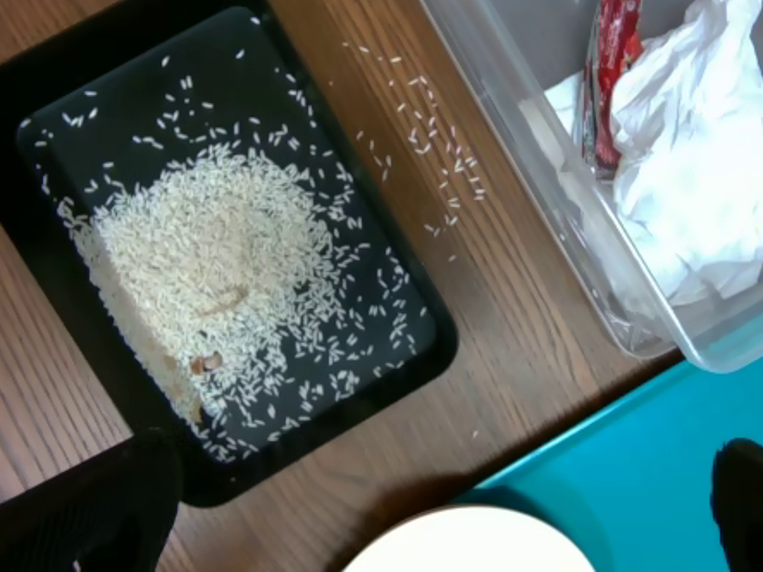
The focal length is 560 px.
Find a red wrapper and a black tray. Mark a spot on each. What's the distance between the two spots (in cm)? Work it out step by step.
Red wrapper: at (614, 43), depth ≈ 34.2 cm
Black tray: at (193, 14), depth ≈ 33.9 cm
Gap across the image ≈ 25.8 cm
Depth gap = 34.2 − 33.9 = 0.3 cm
Distance = √(gap across the image² + depth gap²) = √(25.8² + 0.3²) = 25.8 cm
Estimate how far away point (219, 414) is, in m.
0.345
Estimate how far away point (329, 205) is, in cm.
35.2
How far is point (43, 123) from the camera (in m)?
0.335
